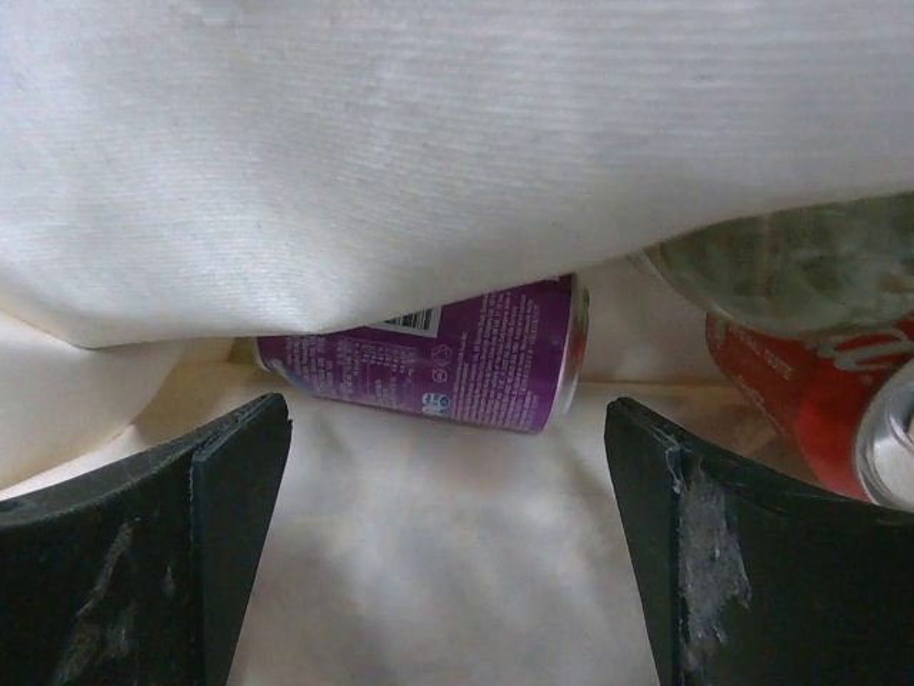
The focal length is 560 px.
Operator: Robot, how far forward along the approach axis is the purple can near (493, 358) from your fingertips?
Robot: 3.0 cm
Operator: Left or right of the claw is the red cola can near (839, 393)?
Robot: Right
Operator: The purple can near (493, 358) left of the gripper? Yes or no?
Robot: No
